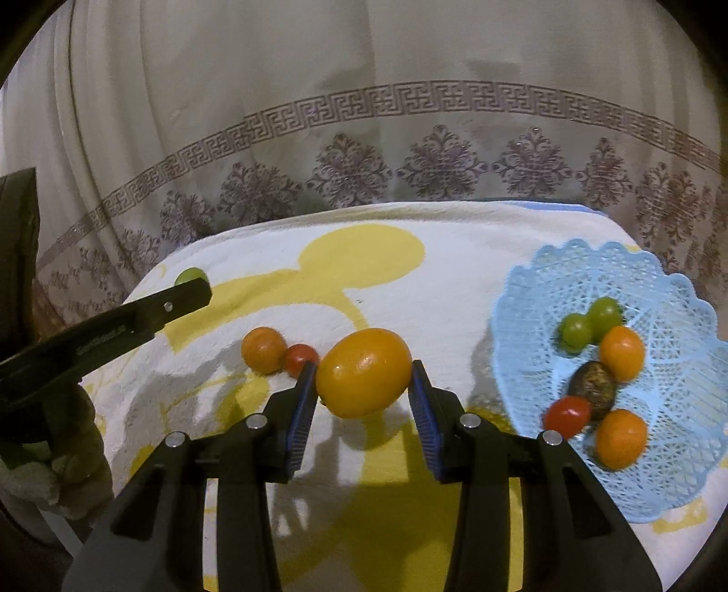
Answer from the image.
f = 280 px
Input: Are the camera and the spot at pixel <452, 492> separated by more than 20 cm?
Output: No
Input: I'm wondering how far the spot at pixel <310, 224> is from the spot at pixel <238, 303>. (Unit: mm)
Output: ~174 mm
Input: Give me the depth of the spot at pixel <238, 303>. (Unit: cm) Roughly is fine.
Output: ~29 cm
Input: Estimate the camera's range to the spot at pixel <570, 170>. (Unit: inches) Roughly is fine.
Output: ~13 in
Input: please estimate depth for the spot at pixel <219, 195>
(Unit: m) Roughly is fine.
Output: ~0.46 m
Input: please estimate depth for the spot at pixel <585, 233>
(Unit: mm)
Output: ~256 mm
